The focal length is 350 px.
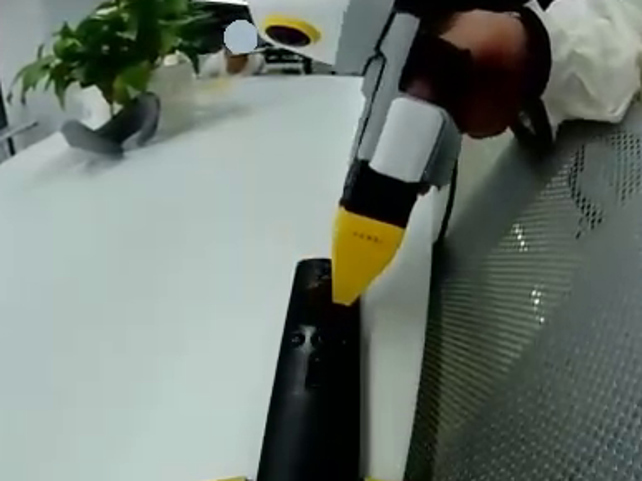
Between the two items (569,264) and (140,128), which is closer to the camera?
(569,264)

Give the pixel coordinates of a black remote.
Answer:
(306, 410)

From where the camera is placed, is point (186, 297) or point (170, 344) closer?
point (170, 344)

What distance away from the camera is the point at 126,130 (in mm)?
515

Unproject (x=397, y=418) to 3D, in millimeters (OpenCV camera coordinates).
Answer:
(34, 75, 134)

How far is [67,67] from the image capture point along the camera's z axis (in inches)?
17.57

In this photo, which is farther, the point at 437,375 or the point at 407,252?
the point at 407,252

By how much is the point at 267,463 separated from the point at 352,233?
0.326 ft

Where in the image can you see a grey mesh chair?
[624, 377]

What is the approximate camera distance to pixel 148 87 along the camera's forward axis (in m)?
0.505

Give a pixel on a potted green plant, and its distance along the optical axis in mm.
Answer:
[118, 45], 440 mm

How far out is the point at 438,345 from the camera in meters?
0.183

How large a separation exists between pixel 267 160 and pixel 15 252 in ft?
0.990

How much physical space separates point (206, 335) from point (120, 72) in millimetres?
533

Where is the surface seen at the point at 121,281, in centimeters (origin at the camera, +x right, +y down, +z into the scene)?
(-13.8, 2.3, 21.4)

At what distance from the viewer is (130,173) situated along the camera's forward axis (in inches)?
15.80

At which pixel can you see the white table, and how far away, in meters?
(60, 344), 0.163 meters

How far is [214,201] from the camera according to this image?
311mm

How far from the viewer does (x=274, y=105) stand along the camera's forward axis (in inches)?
28.73

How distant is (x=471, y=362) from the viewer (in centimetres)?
15.1

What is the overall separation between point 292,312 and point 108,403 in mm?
104
